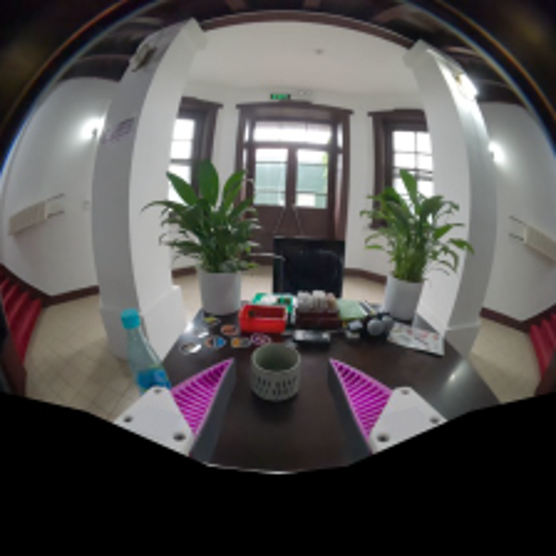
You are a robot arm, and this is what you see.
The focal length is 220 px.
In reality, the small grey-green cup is 8.8 cm wide.
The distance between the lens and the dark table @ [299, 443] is 28.9 cm.
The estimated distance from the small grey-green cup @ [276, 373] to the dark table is 13.9 cm.
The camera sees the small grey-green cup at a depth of 35.8 cm.
